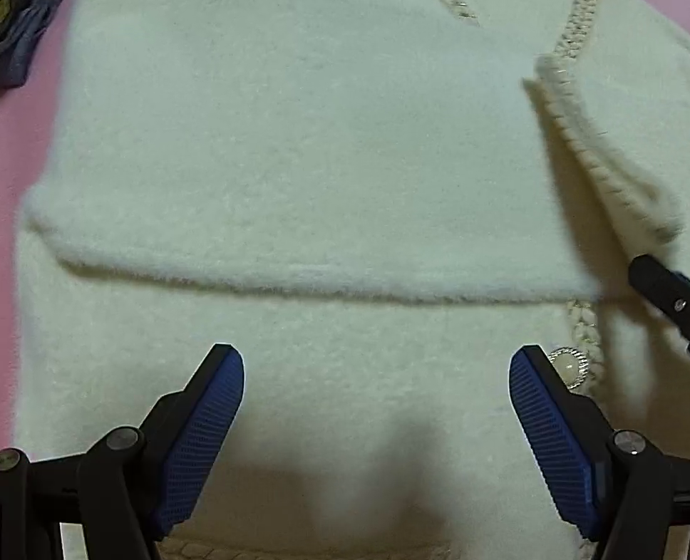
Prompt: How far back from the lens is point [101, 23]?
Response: 0.204 meters.

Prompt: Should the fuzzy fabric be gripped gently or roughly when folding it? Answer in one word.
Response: Gently

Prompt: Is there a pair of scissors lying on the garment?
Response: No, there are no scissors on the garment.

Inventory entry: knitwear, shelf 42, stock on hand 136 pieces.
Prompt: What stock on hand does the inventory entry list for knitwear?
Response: The entry lists 136 pieces of knitwear on hand.

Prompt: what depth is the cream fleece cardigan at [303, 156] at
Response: 0.204 meters.

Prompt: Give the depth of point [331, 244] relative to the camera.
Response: 0.198 meters.

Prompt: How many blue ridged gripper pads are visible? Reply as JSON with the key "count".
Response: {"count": 2}

